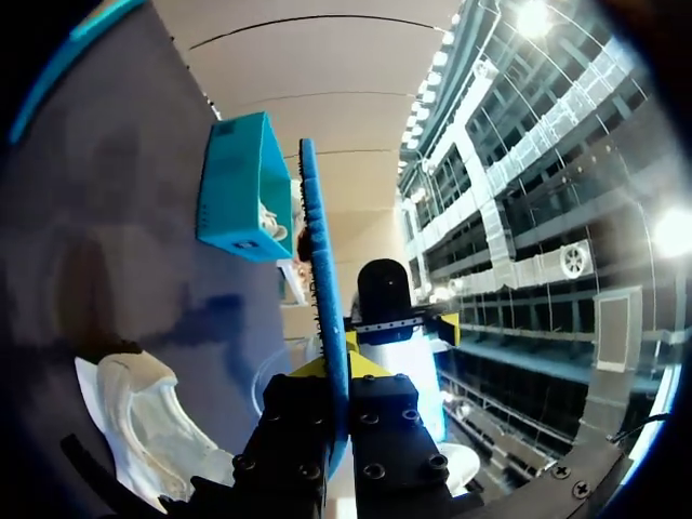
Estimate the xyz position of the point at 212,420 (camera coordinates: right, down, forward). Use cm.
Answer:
(-25.4, 30.0, 31.2)

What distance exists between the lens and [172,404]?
0.154m

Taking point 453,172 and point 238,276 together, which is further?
point 453,172

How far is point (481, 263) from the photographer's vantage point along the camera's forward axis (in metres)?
5.608

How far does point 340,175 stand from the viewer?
2506 millimetres

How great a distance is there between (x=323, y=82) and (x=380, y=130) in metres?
0.796

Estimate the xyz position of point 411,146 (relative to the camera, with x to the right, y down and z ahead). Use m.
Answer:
(2.275, -3.990, 6.732)

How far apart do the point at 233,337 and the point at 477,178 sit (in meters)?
6.030

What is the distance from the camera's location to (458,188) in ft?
19.791

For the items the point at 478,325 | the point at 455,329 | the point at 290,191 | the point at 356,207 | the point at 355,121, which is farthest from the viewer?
the point at 478,325

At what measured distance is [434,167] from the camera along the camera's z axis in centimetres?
661.4

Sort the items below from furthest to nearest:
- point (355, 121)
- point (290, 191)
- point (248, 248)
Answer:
point (355, 121) → point (290, 191) → point (248, 248)

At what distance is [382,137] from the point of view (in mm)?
2076

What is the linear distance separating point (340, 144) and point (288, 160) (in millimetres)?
597

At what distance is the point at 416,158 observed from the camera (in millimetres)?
7170

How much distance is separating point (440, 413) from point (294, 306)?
173.2cm

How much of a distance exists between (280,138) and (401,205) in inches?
262.18

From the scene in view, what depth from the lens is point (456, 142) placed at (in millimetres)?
5093

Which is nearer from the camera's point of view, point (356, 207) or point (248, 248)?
point (248, 248)

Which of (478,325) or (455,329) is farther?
(478,325)

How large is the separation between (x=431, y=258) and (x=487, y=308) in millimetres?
2703

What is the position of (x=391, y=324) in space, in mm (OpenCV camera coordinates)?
(60, 75, 274)

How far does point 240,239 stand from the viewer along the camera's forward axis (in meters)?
0.441
